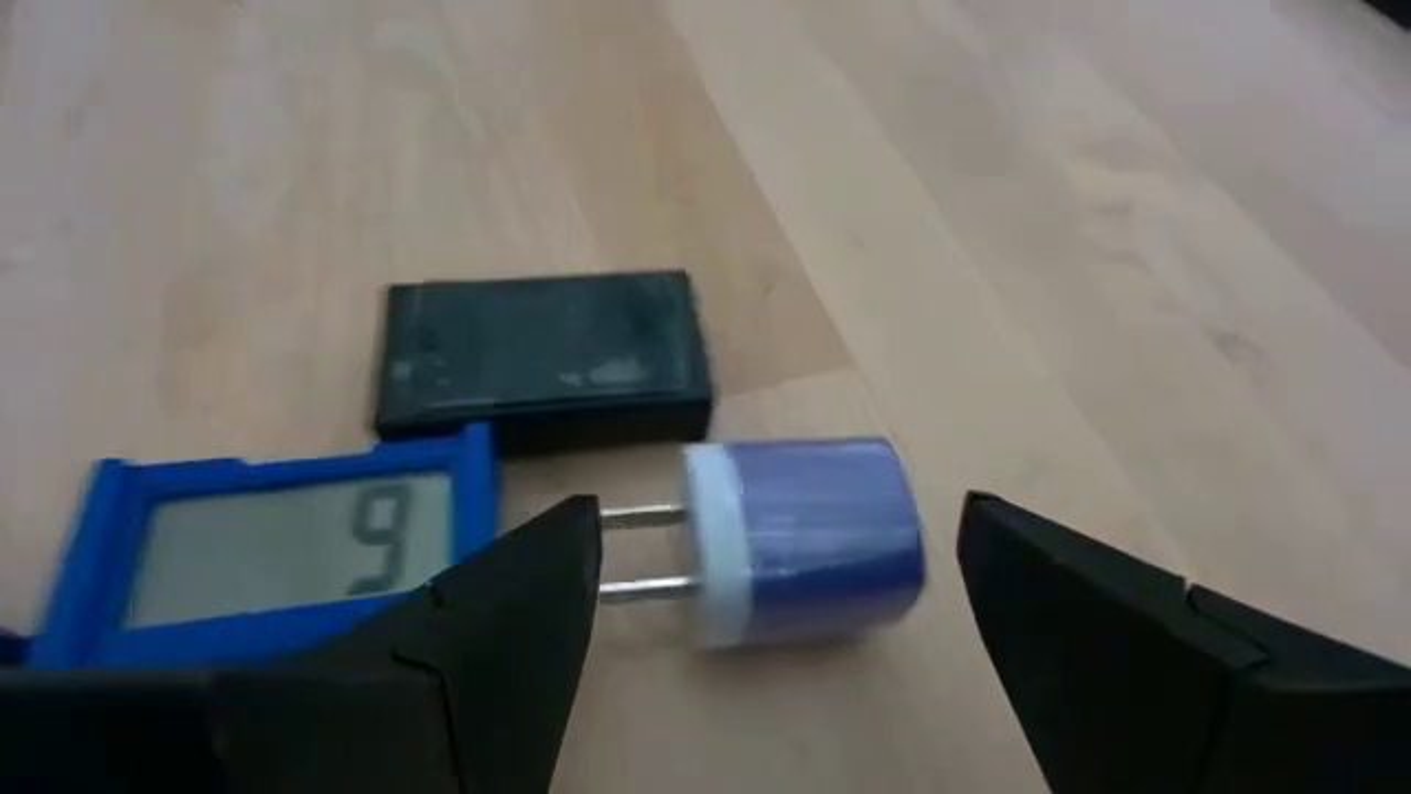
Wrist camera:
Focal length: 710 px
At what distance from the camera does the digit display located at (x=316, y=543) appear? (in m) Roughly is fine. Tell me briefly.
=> The estimated depth of the digit display located at (x=316, y=543) from the camera is 0.11 metres.
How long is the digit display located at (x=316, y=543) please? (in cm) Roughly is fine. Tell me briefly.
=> The estimated length of the digit display located at (x=316, y=543) is 5 centimetres.
